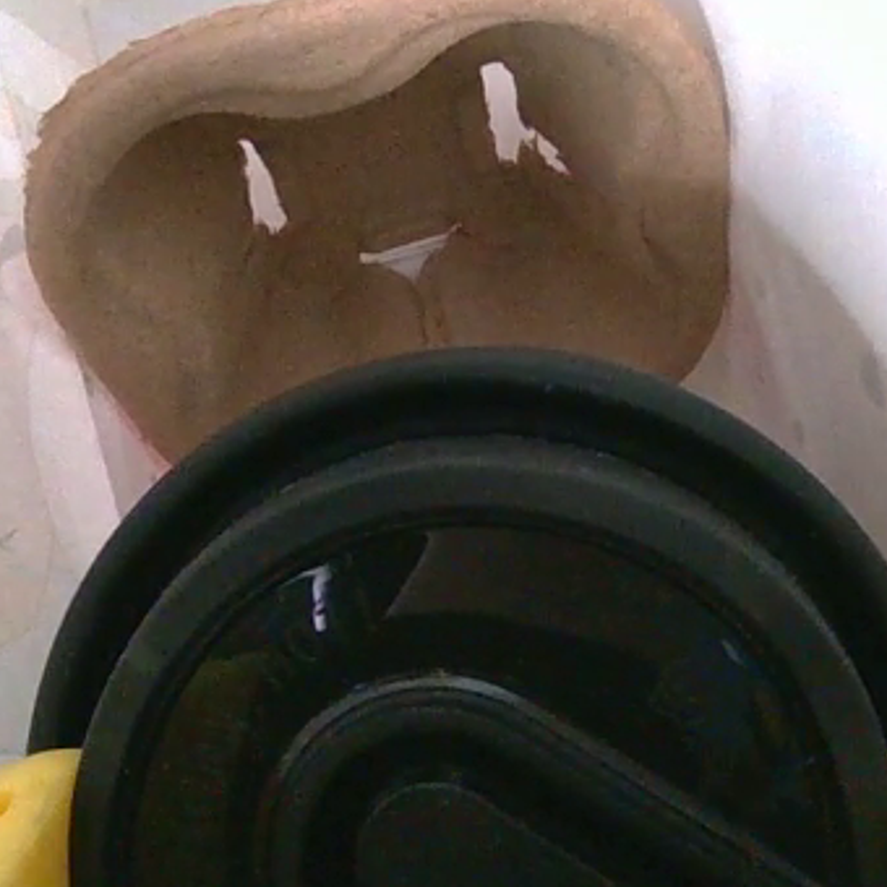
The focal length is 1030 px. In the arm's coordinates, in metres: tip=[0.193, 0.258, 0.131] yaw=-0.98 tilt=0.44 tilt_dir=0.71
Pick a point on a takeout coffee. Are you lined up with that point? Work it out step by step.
Takeout coffee: at (483, 755)
Going straight down, the gripper lands at: (479, 813)
Gap right in the image ≈ 0.000 m
Gap up in the image ≈ 0.009 m
Image right, in the arm's axes = (cos(yaw), sin(yaw)) = (cos(-0.98), sin(-0.98)) = (0.557, -0.830)
Image up, in the arm's axes = (-sin(yaw), cos(yaw)) = (0.830, 0.557)
Move = gap right × image right + gap up × image up = 0.000 × (0.557, -0.830) + 0.009 × (0.830, 0.557) = (0.007, 0.005) m
Goal = tip + move = (0.193, 0.258) + (0.007, 0.005) = (0.200, 0.263) m
Length of the move = √(0.007² + 0.005²) = 0.009 m
Lined up (within 0.02 m)? 0.009 < 0.02, so yes
